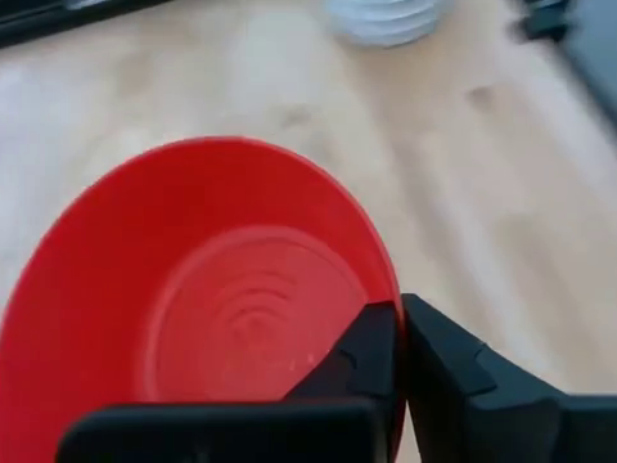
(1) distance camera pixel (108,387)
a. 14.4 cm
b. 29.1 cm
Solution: a. 14.4 cm
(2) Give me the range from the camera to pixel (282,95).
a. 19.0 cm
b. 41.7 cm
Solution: b. 41.7 cm
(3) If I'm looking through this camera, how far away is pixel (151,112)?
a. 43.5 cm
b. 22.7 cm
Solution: a. 43.5 cm
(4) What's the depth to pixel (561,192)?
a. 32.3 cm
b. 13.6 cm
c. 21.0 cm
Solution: a. 32.3 cm
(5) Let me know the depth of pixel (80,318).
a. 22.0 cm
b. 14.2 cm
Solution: b. 14.2 cm
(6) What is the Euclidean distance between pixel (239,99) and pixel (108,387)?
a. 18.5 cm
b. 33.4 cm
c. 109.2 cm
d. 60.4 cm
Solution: b. 33.4 cm
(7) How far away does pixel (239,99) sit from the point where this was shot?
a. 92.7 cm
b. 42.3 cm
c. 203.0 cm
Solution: b. 42.3 cm
